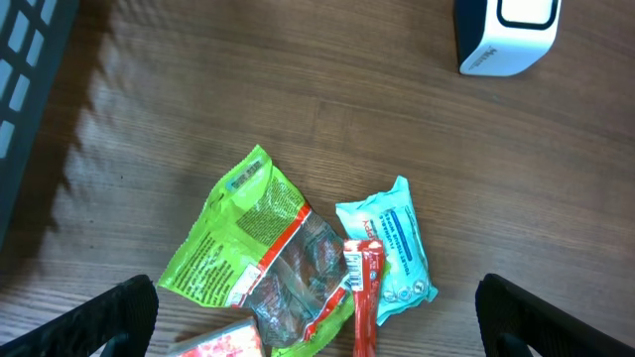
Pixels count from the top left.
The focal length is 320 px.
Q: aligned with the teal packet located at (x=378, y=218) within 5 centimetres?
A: no
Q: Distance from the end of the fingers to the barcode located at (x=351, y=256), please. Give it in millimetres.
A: Roughly 190 millimetres.
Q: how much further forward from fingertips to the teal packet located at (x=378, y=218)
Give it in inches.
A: Around 7.3 inches to go.
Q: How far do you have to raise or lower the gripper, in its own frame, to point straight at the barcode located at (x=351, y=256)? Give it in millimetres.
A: It's 111 millimetres down.
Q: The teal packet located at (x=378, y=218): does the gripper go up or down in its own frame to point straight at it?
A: Move the gripper down.
